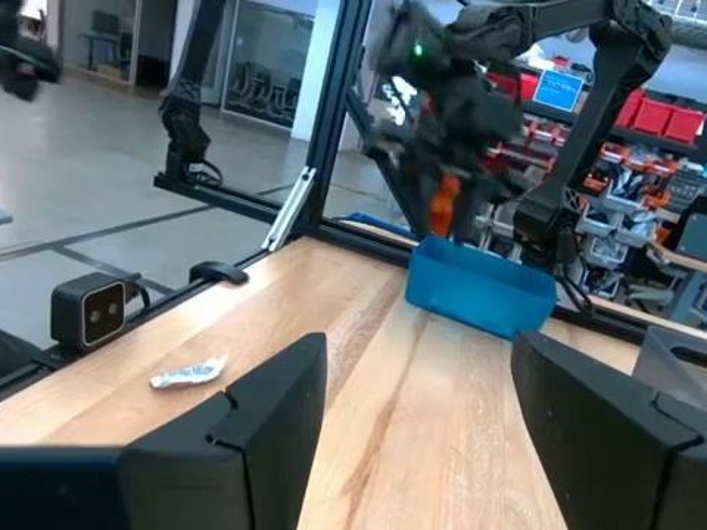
Prompt: Locate a packet with one point.
Response: 187,374

